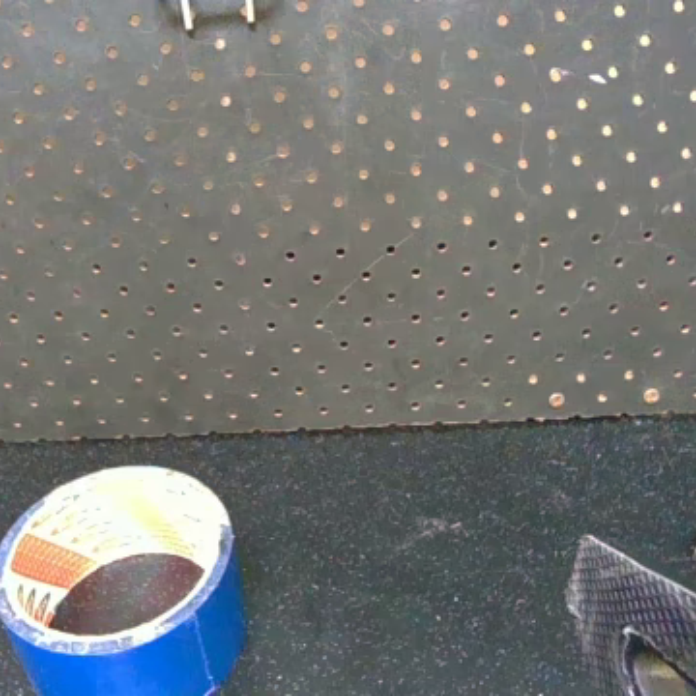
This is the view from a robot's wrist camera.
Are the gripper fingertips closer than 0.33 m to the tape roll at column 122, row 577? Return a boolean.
True

